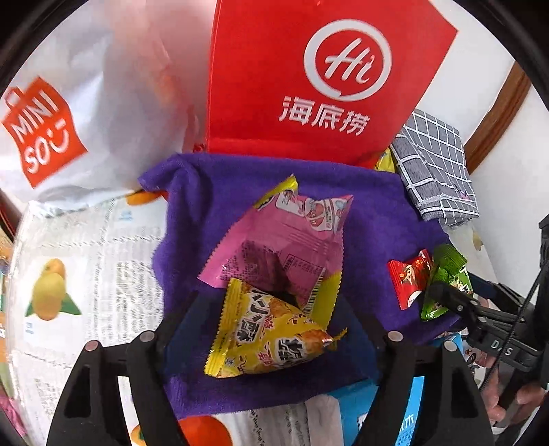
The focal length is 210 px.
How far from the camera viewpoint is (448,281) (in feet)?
0.478

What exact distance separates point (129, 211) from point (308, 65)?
212 mm

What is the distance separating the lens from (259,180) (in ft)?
0.692

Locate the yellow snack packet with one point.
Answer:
(268, 336)

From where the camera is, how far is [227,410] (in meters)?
0.094

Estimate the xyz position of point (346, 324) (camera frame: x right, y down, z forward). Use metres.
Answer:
(0.037, 0.043, 0.094)

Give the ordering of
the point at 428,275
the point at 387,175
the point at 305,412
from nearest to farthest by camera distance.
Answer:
the point at 305,412 < the point at 428,275 < the point at 387,175

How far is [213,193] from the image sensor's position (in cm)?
19.6

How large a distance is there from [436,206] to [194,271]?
11.37 inches

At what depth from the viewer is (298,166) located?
0.211 meters

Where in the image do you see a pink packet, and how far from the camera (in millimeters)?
[285,240], 128 millimeters

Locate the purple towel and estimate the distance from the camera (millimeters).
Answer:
[371, 213], 239 millimeters

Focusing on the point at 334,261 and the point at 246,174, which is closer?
the point at 334,261

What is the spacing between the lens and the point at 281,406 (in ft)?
0.412

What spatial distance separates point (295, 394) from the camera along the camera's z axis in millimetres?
106

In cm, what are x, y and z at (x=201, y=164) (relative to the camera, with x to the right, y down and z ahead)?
(-6.4, -6.9, 18.0)

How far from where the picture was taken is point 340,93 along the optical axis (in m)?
0.151

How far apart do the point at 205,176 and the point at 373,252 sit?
19.1 centimetres

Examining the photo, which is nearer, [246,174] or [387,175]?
[246,174]

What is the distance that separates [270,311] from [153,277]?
10.6 cm
